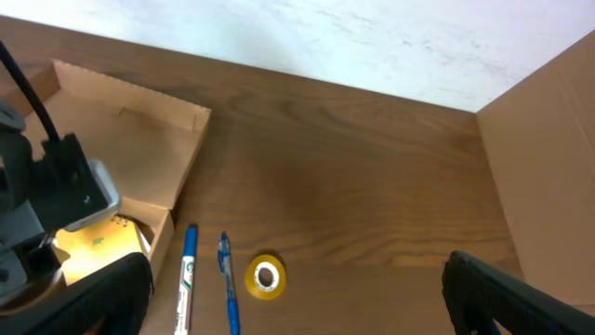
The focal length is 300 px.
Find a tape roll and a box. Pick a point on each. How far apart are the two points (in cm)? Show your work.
Tape roll: at (263, 291), depth ≈ 39.8 cm
Box: at (139, 128), depth ≈ 42.0 cm
Gap in the image plane ≈ 28.0 cm
Depth gap = 42.0 - 39.8 = 2.2 cm
Distance = √(gap in the image plane² + depth gap²) = √(28.0² + 2.2²) = 28.1 cm
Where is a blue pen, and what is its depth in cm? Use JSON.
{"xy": [224, 254], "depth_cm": 41.3}
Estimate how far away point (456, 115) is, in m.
0.681
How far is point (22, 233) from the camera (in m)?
0.196
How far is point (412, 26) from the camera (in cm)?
49.5
